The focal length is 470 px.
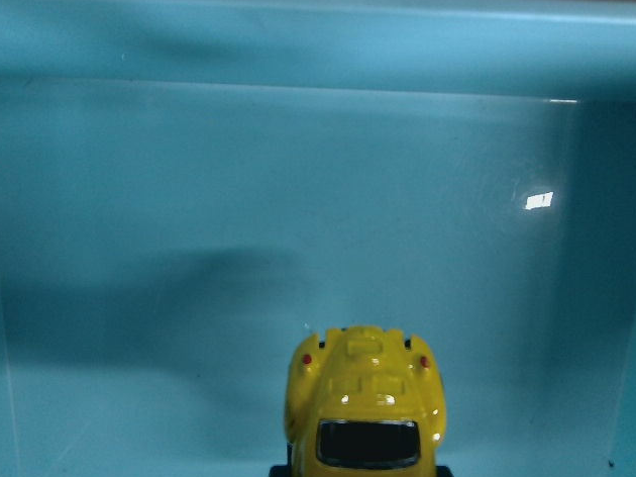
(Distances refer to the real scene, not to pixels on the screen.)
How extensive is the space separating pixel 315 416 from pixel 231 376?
4.66 inches

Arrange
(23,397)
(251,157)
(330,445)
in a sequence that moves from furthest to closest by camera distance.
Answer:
(23,397), (251,157), (330,445)

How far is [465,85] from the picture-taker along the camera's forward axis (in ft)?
0.594

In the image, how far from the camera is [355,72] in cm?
16.5

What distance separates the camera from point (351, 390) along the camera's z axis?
12.2cm

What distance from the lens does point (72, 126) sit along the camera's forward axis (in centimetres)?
20.7

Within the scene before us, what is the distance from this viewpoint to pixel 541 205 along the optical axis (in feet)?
0.690

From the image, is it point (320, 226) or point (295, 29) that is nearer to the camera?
point (295, 29)

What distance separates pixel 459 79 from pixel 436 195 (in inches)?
2.20

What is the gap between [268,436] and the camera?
9.27 inches

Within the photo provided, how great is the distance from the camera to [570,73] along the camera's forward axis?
15.1cm

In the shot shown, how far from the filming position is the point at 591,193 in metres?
0.209

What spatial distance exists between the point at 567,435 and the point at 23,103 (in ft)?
0.987

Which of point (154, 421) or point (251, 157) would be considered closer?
point (251, 157)

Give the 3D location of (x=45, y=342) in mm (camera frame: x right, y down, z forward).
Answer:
(-133, 51, 228)

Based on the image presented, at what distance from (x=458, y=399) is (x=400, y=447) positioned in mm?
129

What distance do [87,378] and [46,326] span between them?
3.2 centimetres

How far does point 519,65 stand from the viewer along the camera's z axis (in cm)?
14.3

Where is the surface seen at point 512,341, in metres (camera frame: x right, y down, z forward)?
(0.093, 0.049, 0.223)

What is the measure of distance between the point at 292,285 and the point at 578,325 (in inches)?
5.41

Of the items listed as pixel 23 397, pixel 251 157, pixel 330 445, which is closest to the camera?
pixel 330 445

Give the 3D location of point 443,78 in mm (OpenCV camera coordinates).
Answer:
(46, -58, 169)
